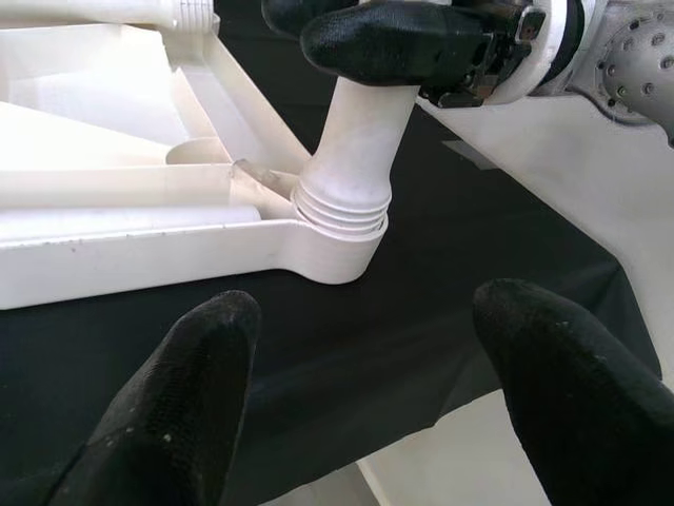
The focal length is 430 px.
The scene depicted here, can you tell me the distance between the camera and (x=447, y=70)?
16.6cm

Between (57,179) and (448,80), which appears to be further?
(57,179)

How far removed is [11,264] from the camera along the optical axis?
0.172 m

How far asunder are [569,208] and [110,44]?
42.6cm

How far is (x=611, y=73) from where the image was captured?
0.204m

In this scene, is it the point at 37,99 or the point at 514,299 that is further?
the point at 37,99

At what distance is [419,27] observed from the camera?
14.6cm

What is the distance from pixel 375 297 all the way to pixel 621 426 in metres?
0.192

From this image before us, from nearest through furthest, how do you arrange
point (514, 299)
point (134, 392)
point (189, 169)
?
point (134, 392) → point (514, 299) → point (189, 169)

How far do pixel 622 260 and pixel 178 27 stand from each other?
1.423 feet

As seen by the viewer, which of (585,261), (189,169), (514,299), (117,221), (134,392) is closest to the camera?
(134,392)

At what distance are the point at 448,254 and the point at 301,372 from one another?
0.479ft

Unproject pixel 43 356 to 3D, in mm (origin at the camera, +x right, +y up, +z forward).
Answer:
(-123, -43, 177)

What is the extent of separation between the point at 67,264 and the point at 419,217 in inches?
9.19

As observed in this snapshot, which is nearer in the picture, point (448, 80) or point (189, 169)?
point (448, 80)

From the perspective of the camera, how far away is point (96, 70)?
347 mm

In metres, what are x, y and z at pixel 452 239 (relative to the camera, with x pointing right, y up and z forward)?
(0.083, 0.010, 0.320)

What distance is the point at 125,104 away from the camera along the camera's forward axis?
328 mm

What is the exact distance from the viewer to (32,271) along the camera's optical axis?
178 millimetres

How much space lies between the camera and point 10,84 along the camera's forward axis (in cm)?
30.2

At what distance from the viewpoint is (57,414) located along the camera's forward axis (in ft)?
0.534

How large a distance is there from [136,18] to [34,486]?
13.83 inches

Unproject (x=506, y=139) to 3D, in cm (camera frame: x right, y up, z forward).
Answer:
(16.9, 11.6, 43.8)
